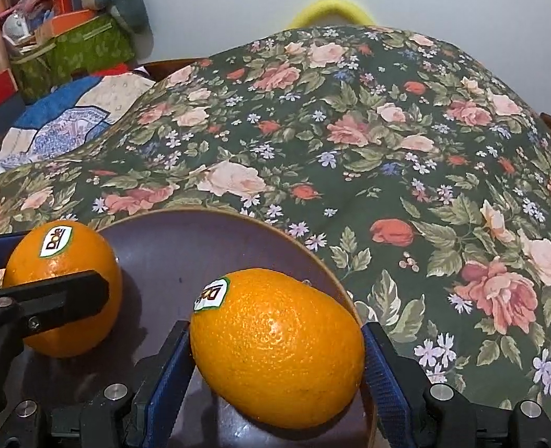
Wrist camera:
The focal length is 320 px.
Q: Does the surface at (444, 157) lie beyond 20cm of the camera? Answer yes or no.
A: yes
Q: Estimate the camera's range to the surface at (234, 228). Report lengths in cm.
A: approximately 17.3cm
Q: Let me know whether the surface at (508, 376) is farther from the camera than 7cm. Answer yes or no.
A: yes
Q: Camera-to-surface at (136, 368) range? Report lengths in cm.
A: approximately 8.1cm
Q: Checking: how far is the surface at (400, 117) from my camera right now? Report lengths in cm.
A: approximately 33.3cm
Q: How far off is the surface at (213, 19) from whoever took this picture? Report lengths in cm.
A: approximately 121.2cm
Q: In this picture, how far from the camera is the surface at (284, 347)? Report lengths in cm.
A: approximately 8.2cm
